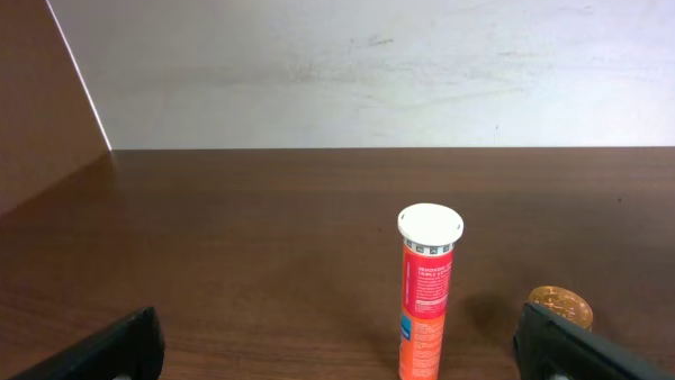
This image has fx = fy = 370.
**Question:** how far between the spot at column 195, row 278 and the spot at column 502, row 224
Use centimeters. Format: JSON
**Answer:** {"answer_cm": 34}

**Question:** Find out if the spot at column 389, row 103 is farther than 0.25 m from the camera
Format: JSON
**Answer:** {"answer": true}

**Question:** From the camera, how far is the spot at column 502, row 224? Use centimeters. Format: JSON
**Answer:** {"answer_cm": 41}

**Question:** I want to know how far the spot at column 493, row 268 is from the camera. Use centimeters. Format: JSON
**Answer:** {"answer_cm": 35}

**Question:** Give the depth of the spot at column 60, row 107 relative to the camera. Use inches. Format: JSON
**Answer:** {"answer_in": 24}

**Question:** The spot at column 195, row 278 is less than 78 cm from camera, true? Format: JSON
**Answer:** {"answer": true}

